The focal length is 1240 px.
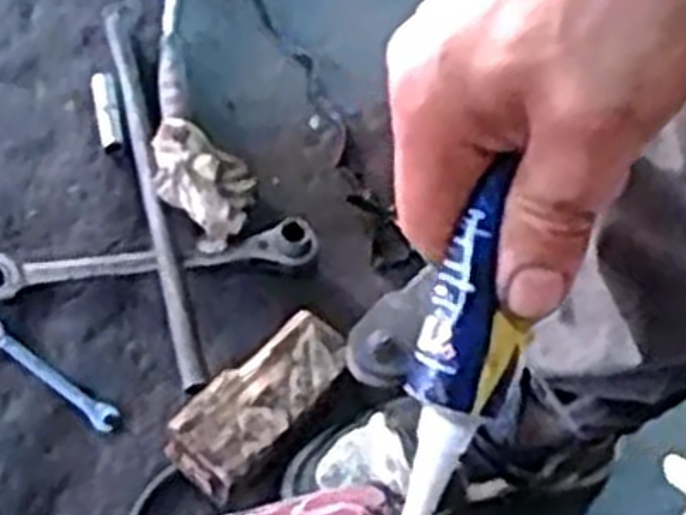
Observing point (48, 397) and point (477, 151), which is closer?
point (477, 151)

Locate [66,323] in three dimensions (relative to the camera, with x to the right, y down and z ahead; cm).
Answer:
(-23.4, 5.6, 103.6)

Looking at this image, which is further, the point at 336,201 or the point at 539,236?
the point at 336,201

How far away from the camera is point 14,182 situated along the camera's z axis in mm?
1110

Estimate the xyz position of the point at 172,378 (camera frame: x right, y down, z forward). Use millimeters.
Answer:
(-142, 101, 1027)

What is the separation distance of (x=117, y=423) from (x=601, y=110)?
0.76 m

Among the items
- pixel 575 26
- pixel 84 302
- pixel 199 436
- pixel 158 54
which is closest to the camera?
pixel 575 26

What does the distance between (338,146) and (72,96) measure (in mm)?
258

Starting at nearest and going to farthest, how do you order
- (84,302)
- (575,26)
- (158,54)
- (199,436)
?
(575,26) → (199,436) → (84,302) → (158,54)

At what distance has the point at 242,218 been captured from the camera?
3.490 feet

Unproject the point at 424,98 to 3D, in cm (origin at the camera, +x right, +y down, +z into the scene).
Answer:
(2.1, -4.1, 32.2)

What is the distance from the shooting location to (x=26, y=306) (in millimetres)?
1039

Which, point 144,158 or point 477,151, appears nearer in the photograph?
point 477,151

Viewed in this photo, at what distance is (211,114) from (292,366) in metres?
0.29

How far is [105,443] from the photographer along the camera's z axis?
3.227 feet

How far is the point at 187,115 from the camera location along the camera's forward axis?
1140 mm

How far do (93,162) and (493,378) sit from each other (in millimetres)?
838

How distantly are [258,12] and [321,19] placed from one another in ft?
0.21

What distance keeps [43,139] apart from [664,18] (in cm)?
90.5

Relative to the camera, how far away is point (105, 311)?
1.04 m

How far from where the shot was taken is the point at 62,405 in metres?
1.00

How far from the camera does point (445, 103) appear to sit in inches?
12.66

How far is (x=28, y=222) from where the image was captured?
1.09m
